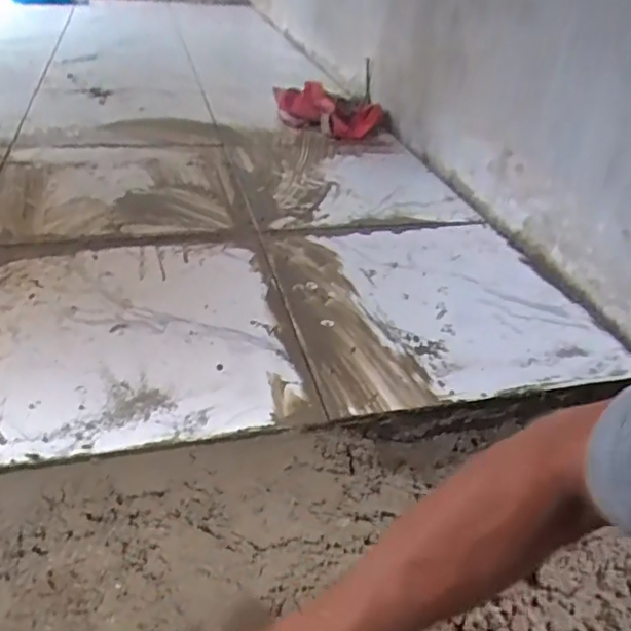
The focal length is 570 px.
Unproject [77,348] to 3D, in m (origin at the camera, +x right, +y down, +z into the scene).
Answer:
(-0.326, 0.046, 0.782)

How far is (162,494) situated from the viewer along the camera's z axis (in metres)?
0.619

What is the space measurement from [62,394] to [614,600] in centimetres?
67.2

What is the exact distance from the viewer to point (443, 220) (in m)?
1.220

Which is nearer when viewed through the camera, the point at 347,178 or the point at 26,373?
the point at 26,373

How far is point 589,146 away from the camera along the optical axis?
882 millimetres

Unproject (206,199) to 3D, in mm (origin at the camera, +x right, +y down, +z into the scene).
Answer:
(-228, -241, 1192)

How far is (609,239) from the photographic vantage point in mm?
900

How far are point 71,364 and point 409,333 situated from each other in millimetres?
483

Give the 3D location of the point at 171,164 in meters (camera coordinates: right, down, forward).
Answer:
(-0.328, -0.342, 1.299)

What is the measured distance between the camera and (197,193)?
1208 millimetres

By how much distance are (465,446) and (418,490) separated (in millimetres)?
145

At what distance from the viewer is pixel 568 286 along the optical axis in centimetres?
100.8

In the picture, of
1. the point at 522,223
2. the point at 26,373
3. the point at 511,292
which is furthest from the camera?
the point at 522,223

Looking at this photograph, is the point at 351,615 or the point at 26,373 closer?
the point at 351,615

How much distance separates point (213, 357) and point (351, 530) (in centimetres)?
31.1

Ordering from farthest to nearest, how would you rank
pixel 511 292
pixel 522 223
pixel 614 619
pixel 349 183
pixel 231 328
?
pixel 349 183, pixel 522 223, pixel 511 292, pixel 231 328, pixel 614 619

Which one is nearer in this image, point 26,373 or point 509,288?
point 26,373

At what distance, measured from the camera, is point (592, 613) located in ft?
1.935

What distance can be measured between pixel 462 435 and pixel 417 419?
0.067 meters

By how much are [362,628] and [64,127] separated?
4.719 ft

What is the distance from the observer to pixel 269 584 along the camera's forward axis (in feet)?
1.785

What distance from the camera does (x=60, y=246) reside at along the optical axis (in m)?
0.984
